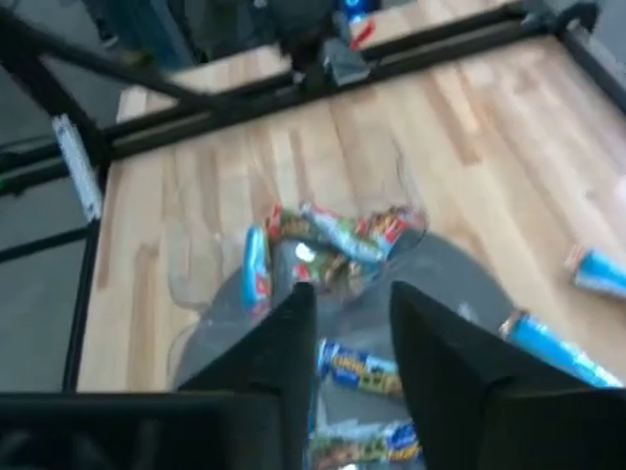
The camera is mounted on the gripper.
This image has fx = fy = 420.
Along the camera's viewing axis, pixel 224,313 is 50.0 centimeters out.
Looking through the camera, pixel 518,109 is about 56.9 centimeters away.
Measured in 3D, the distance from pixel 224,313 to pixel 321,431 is 17.8 centimeters.
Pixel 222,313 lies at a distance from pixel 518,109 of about 47.2 centimeters.
